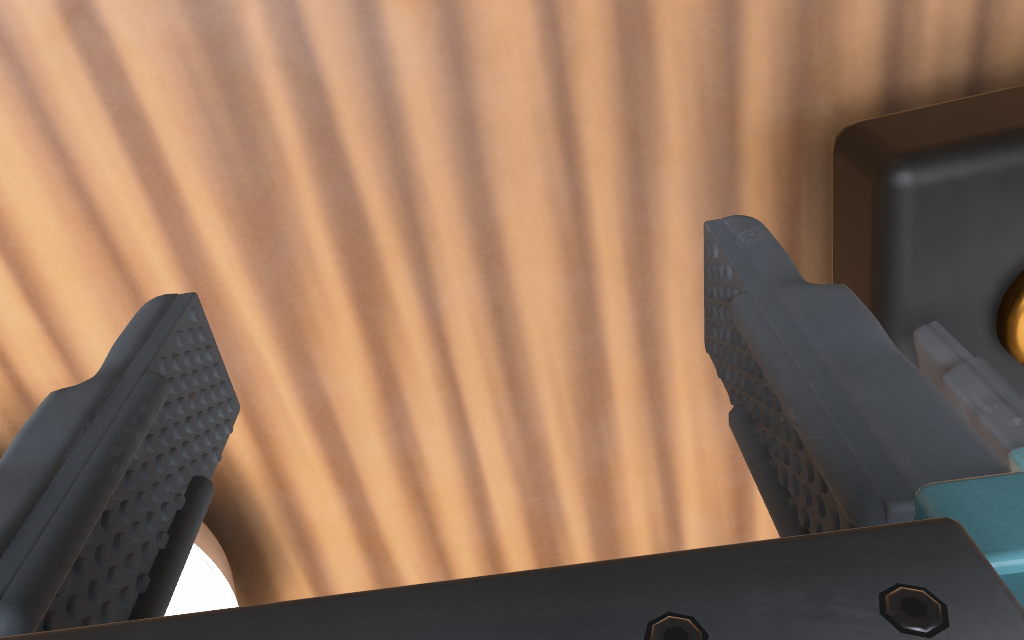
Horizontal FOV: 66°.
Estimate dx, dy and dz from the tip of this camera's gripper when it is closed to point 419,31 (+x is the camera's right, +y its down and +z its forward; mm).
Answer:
(-31, -127, 192)

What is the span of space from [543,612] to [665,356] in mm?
387

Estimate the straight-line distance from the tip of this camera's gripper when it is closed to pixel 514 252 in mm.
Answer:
252

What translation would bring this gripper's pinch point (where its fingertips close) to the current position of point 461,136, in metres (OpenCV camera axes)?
(-0.014, -0.086, 0.217)

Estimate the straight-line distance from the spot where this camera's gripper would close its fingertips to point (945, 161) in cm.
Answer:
23.4

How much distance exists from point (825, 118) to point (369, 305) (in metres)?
0.24

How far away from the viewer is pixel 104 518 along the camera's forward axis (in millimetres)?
107

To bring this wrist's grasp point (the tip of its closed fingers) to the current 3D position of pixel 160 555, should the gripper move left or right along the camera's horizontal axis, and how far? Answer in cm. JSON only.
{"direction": "left", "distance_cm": 4.4}

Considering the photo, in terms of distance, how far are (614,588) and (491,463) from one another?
1.360 feet

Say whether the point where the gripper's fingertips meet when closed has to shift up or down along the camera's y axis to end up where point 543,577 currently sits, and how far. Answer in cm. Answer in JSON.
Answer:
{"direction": "down", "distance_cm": 2.2}

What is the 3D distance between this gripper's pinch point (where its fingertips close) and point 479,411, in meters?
0.30

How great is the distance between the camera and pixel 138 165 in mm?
369

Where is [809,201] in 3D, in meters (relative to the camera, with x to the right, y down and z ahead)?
(0.151, -0.060, 0.397)

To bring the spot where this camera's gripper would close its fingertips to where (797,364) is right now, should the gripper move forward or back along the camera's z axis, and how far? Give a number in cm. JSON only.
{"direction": "back", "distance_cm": 5.0}

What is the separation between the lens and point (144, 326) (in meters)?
0.14

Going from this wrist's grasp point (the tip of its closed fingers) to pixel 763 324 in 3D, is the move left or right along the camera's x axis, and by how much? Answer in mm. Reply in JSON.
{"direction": "right", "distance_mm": 46}

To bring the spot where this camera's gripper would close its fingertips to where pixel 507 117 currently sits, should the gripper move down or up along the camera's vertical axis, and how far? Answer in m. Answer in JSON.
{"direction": "up", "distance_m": 0.094}

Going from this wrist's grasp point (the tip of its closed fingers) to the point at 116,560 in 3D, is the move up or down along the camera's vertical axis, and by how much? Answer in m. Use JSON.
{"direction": "down", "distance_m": 0.034}

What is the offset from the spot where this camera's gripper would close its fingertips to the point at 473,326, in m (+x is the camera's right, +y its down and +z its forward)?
(-0.011, 0.004, 0.270)

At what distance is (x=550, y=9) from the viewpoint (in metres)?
0.34
